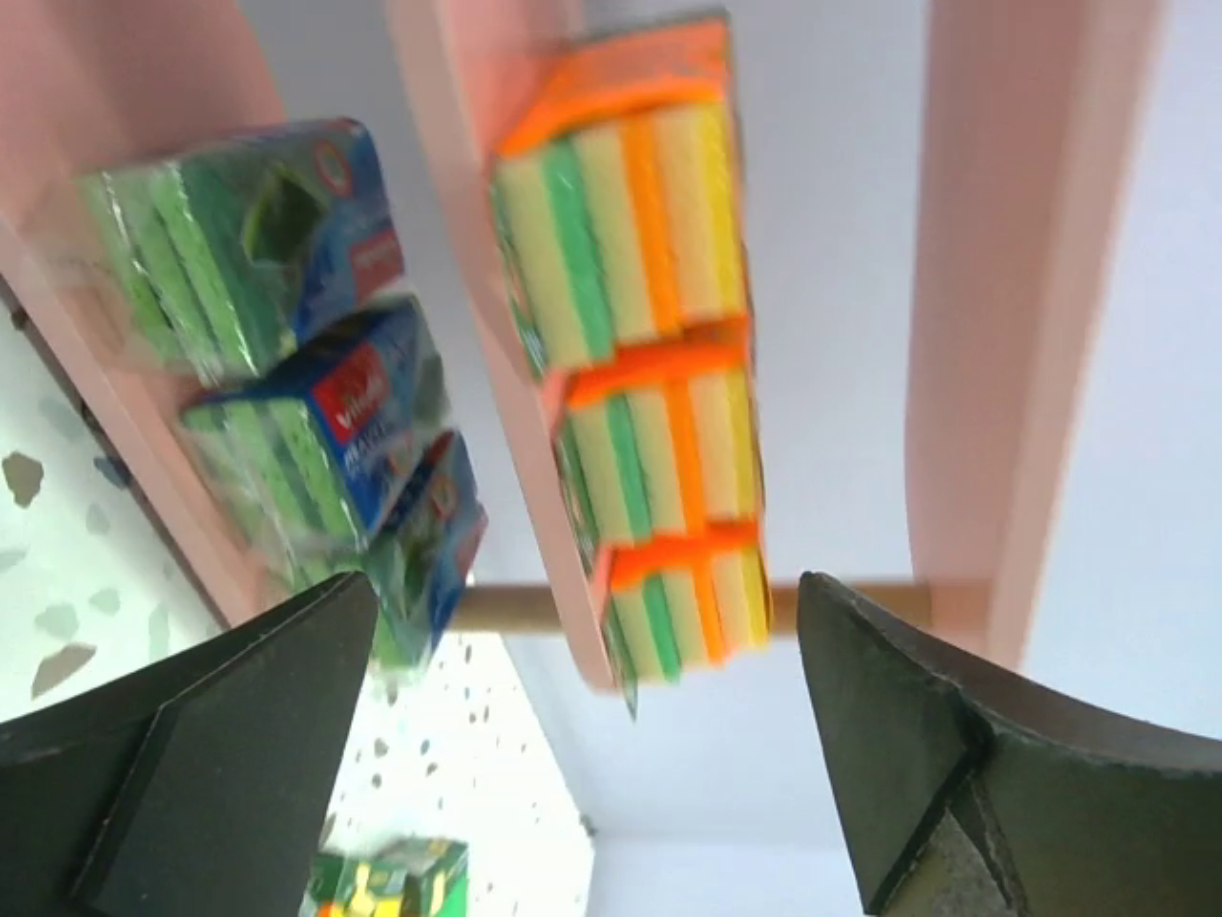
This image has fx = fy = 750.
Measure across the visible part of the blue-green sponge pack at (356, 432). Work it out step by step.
True span ≈ 12.4 cm
Edge pixels: (225, 503), (444, 386)
Apparent span = √((444 − 225)² + (503 − 386)²) = 248 px
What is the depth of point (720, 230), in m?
0.24
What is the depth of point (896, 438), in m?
0.54
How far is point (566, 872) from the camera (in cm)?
87.6
